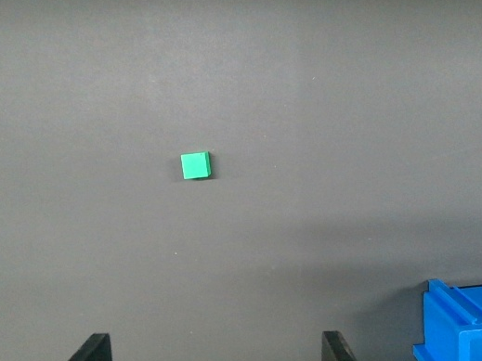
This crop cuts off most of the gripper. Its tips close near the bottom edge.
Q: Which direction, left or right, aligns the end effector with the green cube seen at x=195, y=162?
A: left
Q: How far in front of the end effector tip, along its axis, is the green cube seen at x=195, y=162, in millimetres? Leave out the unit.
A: 370
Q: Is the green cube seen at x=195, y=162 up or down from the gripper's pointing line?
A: up
